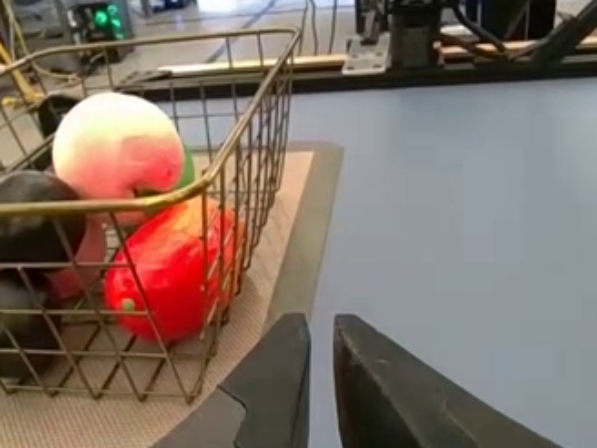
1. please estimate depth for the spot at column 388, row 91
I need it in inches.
27.8 inches
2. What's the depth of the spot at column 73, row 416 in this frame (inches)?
11.6 inches
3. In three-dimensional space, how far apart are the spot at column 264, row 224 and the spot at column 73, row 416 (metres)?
0.200 metres
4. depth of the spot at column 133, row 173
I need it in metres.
0.346 metres
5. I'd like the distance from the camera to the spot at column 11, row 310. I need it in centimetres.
29.0 centimetres
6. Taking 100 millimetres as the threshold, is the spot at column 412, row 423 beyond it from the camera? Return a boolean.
false
